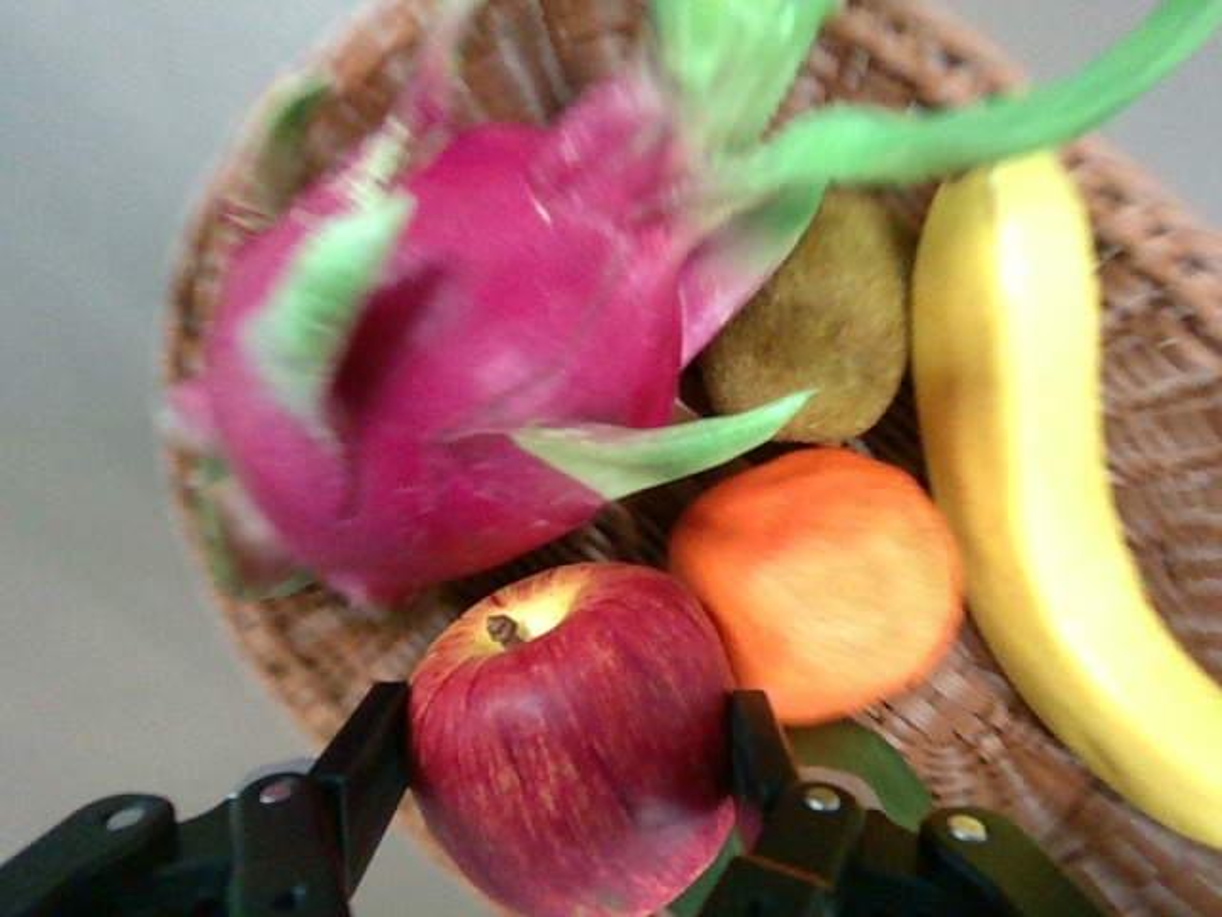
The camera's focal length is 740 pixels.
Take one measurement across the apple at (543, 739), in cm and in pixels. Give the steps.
Physical size ≈ 5.9 cm
Edges: (409, 739), (726, 739)
Size in the image = 726 - 409 = 317 px
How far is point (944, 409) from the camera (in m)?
0.19
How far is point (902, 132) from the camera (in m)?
0.10
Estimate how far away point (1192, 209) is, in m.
0.22
